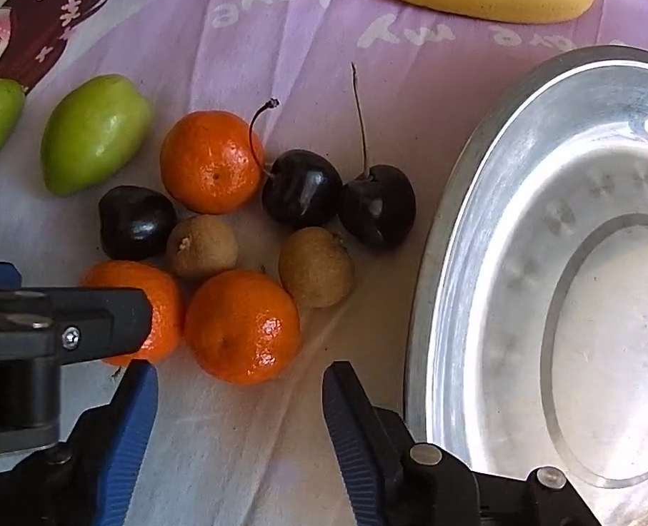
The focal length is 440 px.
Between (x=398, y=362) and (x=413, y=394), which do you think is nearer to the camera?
(x=413, y=394)

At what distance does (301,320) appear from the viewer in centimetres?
15.2

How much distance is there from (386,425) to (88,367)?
11.9 cm

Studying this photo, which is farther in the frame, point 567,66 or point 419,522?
point 567,66

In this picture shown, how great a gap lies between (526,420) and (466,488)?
0.302 feet

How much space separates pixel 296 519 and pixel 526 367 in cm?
9.9

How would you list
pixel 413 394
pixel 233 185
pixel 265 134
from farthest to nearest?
pixel 265 134 > pixel 233 185 > pixel 413 394

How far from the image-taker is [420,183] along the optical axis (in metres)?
0.160

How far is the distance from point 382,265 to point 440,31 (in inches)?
4.35

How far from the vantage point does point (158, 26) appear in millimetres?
173

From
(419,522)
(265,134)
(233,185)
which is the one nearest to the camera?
(419,522)

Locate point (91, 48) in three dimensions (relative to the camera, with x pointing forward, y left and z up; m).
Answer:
(0.173, 0.108, 0.106)

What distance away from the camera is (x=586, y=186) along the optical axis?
15.8cm

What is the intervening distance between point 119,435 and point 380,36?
176 millimetres

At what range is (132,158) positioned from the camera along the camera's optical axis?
0.534ft

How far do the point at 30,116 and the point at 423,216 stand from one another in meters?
0.185

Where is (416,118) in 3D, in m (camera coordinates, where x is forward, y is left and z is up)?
(0.165, -0.038, 0.056)

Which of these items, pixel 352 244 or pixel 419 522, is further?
pixel 352 244

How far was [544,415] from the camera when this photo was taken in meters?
0.147

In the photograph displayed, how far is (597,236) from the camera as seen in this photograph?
157 millimetres

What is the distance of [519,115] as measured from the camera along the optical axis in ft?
0.435

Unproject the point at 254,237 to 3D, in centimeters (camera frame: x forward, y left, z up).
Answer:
(15.7, 2.5, 0.9)

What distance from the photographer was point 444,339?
13.2cm
